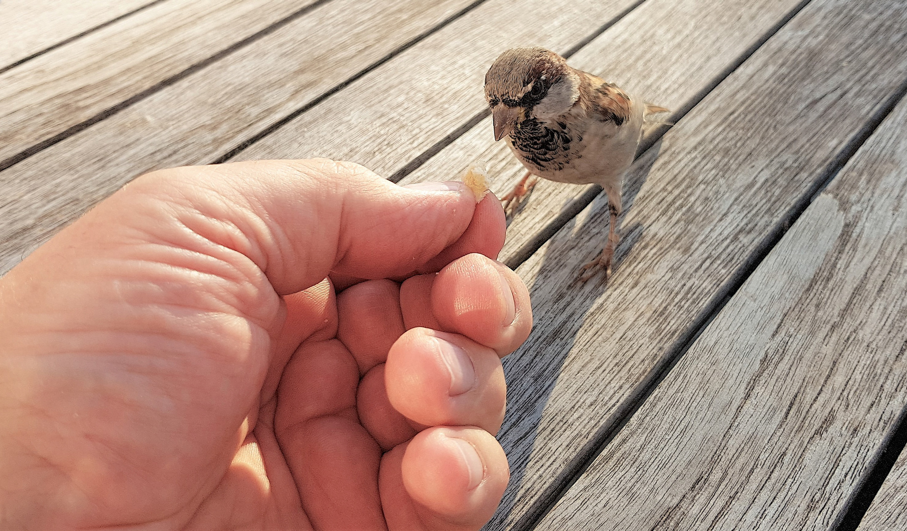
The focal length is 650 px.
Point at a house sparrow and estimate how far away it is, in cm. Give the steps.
Location: (565, 128)
Edge pixels: (509, 50), (618, 240)
Size in the image = sqrt((618 - 509)^2 + (240 - 50)^2) = 219 px
Actual size ≈ 9.0 cm
Depth = focal length * actual size / size in the image = 650 * 9.0 / 219 = 26.7 cm
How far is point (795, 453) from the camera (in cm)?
19.9
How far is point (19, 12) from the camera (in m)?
0.32
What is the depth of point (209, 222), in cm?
16.5
